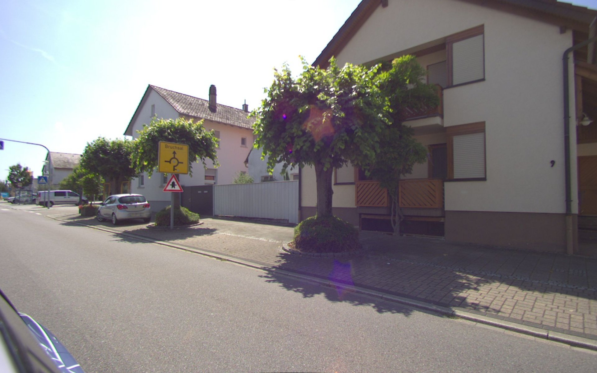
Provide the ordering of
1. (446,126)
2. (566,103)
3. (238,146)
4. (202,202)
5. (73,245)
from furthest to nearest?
(238,146) → (202,202) → (446,126) → (73,245) → (566,103)

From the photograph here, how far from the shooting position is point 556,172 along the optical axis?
25.4ft

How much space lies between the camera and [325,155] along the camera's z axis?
845 cm

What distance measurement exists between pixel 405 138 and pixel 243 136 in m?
18.0

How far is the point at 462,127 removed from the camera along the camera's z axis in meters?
9.25

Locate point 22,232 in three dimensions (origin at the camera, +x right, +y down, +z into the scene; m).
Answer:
(-10.15, 1.72, 11.60)

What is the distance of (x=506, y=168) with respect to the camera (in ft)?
27.6

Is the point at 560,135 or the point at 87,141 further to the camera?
the point at 87,141

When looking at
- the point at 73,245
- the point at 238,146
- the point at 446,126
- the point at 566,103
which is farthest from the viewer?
the point at 238,146

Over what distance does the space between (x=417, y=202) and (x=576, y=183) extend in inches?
147

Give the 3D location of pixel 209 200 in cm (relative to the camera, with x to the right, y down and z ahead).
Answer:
(-507, 86, 1857)

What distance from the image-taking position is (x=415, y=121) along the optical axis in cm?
987

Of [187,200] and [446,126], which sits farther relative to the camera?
[187,200]

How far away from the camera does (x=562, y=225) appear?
7638 millimetres

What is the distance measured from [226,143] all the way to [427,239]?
18.1m

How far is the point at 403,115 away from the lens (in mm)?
10096

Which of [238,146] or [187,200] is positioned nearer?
[187,200]

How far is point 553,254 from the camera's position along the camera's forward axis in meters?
7.32

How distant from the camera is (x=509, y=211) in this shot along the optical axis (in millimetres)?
8354

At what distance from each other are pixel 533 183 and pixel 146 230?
13.4 m

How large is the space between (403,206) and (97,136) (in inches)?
744

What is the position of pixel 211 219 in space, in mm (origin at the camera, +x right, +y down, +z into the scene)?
(-4439, 1764, 16647)

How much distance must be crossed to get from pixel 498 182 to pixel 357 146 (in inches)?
173
